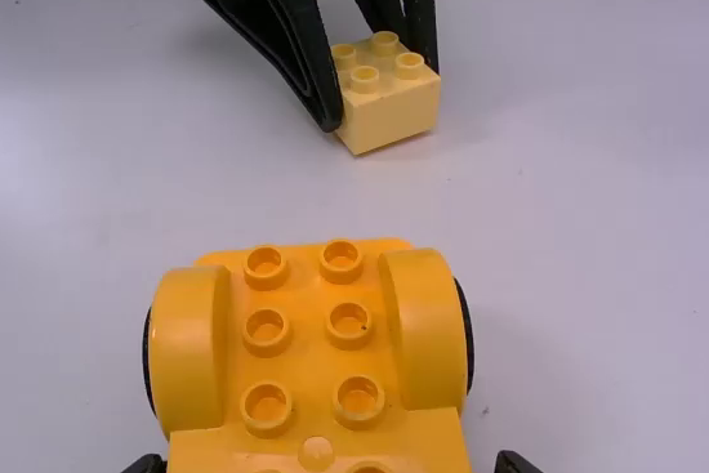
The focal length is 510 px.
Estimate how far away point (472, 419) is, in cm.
11.6
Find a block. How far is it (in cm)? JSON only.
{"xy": [388, 85], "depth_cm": 16.2}
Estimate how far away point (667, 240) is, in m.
0.145
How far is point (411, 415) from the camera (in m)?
0.089
